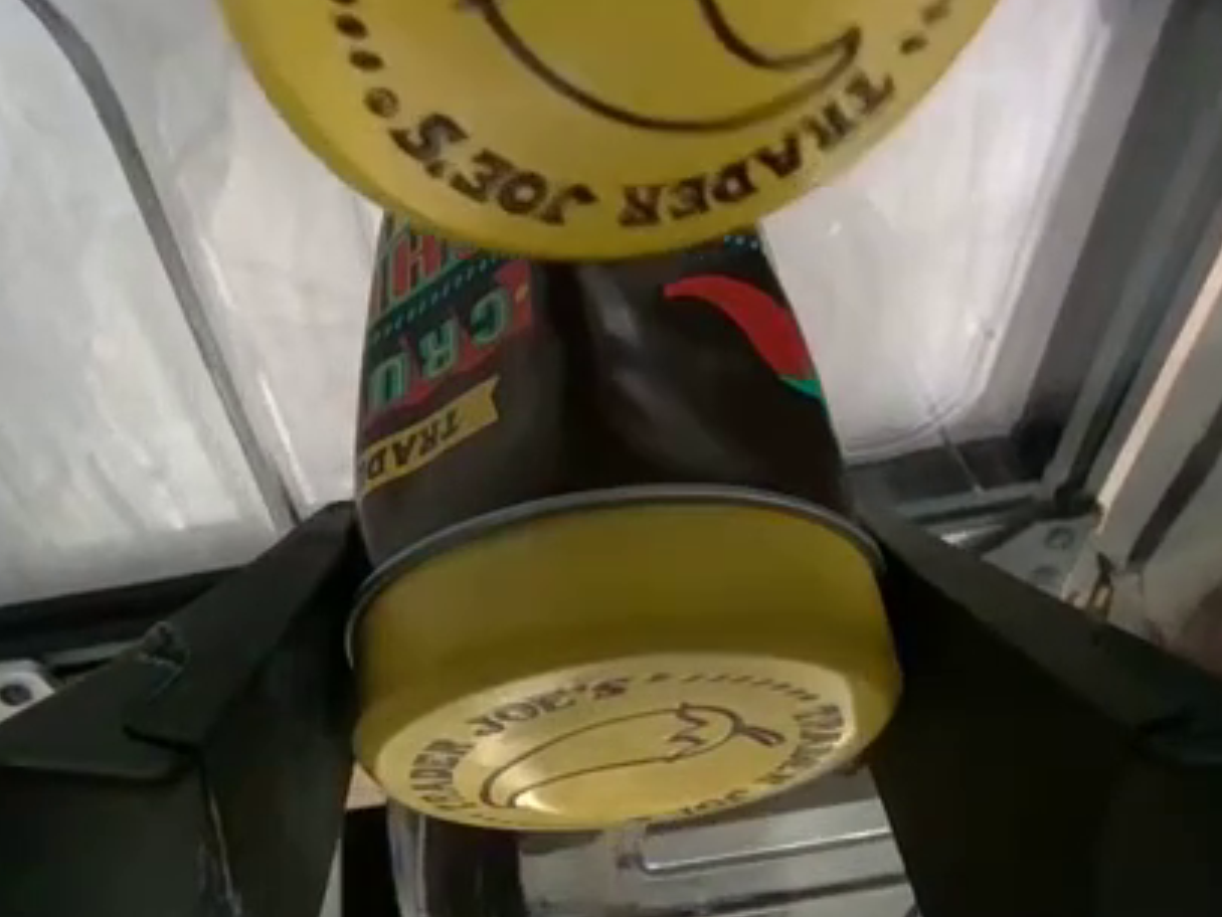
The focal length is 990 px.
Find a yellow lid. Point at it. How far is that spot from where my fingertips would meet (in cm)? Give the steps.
Where the fingertips would meet: at (620, 559), depth: about 10.9 cm
Yellow lid: at (629, 665), depth: about 7.3 cm
Ahead = object depth - fingertip depth = 7.3 - 10.9 = -3.6 cm
Right of the fingertips: about -0.3 cm
Down from the fingertips: about 0.2 cm
Straight-line distance = sqrt(ahead^2 + right^2 + down^2) = sqrt((-3.6)^2 + (-0.3)^2 + 0.2^2) = 3.6 cm
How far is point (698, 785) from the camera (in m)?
0.093
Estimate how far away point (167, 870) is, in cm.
5.4
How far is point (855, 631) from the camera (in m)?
0.077
